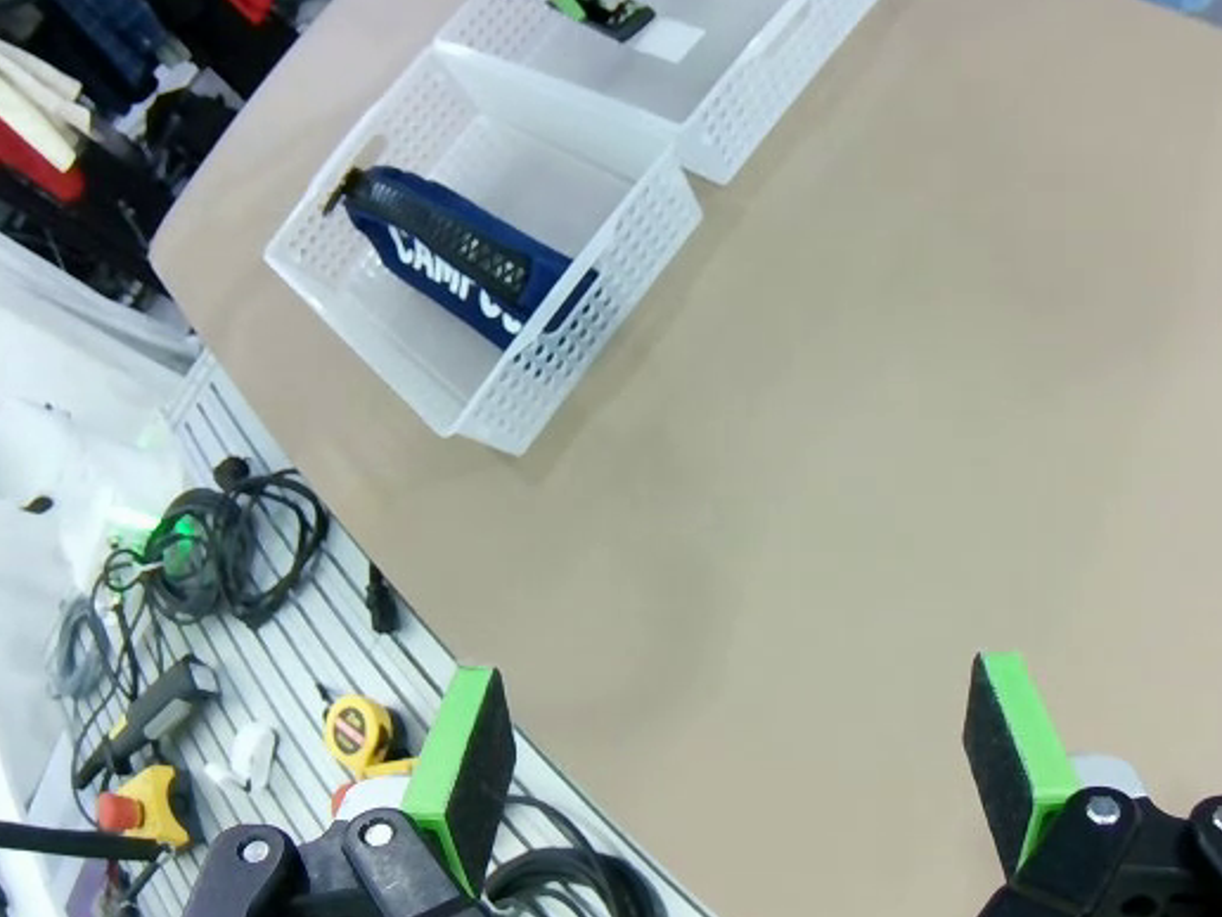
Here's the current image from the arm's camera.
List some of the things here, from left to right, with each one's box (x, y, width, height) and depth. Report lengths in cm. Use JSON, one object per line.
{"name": "coiled black cable", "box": [121, 457, 208, 171], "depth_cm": 78.6}
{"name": "white plastic basket", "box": [265, 45, 436, 410], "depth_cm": 59.3}
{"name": "yellow tape measure", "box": [322, 694, 71, 86], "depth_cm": 62.1}
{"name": "navy blue pencil case", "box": [327, 166, 270, 182], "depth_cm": 47.9}

